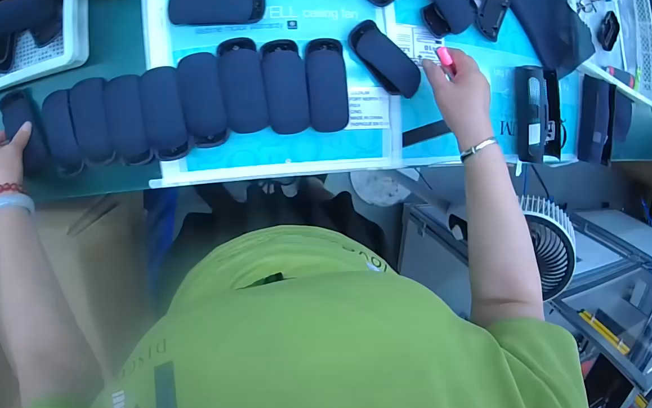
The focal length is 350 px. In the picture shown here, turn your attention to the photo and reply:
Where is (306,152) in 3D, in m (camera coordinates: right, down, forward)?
(-0.025, -0.070, 0.466)

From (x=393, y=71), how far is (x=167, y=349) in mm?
416

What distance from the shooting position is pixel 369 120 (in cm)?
47.4

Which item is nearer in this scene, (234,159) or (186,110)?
(186,110)

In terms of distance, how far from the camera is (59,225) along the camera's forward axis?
374 mm

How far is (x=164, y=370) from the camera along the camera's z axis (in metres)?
0.18

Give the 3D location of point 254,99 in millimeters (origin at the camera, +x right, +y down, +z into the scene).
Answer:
(-86, -131, 413)

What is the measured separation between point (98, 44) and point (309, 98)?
295mm

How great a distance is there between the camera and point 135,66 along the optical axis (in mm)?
373

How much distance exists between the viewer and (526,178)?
4.528 ft

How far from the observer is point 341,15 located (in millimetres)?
416

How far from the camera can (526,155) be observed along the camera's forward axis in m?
0.51

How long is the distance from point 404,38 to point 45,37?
489mm

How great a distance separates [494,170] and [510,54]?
0.28 m

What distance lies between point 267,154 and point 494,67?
0.41 m

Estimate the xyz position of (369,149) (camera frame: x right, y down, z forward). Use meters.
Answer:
(0.063, -0.076, 0.486)

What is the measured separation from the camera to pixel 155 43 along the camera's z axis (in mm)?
372

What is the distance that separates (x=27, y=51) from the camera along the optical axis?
0.31m

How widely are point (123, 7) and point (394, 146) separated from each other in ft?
1.40
